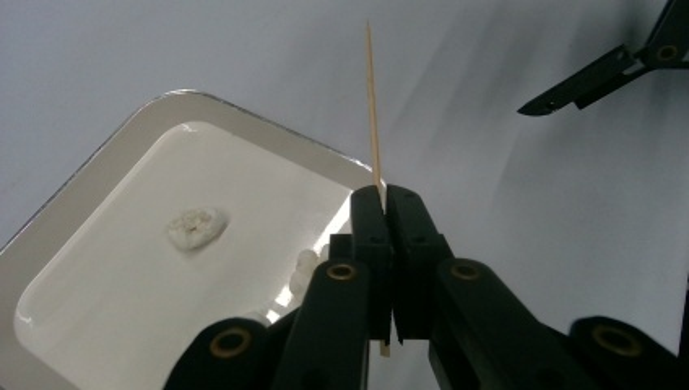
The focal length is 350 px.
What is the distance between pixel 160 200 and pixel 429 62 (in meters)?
0.176

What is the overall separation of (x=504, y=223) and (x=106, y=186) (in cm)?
20.5

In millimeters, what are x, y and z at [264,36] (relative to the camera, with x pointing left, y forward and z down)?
(54, 234, -106)

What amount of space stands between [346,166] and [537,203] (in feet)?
0.322

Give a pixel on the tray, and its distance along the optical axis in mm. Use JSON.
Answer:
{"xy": [98, 171], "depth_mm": 178}

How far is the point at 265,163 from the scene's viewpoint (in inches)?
7.47

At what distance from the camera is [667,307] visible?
155 millimetres

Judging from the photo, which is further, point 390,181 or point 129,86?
point 129,86

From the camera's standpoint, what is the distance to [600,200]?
0.582 feet

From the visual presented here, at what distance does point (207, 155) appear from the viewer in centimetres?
19.3

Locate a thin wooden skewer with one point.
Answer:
(372, 114)

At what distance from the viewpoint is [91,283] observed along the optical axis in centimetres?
16.6

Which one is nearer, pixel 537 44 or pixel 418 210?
pixel 418 210

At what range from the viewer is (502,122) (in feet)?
0.652

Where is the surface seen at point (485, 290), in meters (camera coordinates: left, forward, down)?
(-0.026, 0.064, 0.017)

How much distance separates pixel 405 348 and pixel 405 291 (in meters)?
0.088

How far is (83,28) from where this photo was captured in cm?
24.2

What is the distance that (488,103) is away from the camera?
205mm
